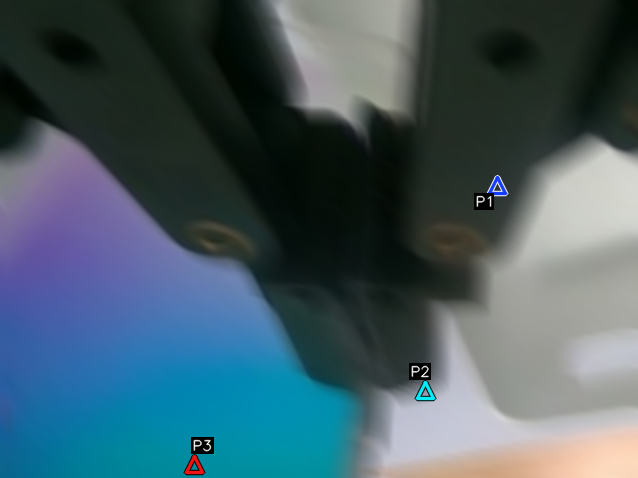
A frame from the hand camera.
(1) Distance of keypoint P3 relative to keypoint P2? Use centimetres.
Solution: 27.9
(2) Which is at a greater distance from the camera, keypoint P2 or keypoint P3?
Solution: keypoint P2
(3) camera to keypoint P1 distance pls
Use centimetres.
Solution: 6.8
